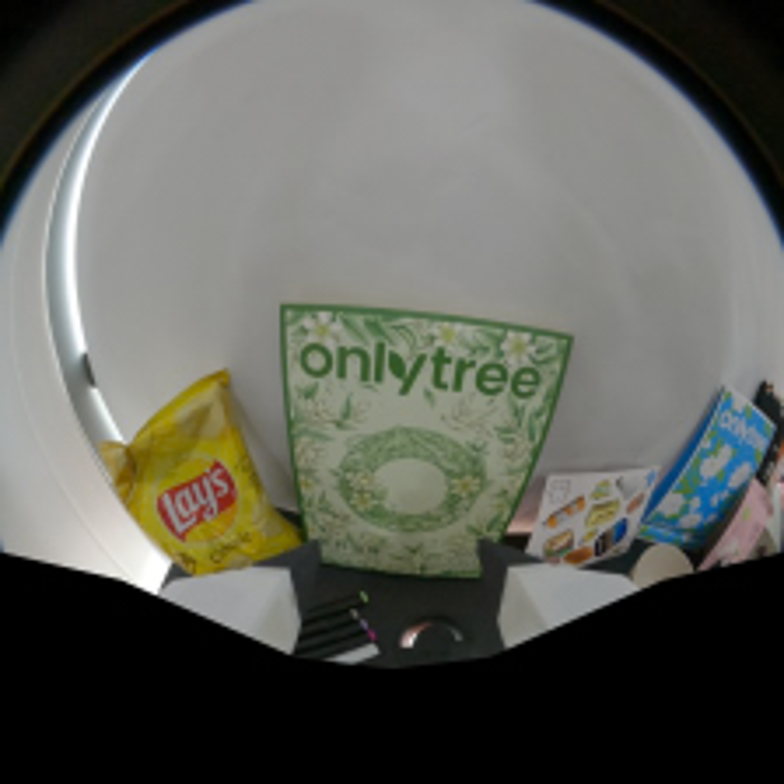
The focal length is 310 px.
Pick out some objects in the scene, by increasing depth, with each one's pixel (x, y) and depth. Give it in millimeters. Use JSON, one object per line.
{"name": "yellow chip bag", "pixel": [187, 477], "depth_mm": 219}
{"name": "green onlytree bag", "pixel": [418, 435], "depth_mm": 228}

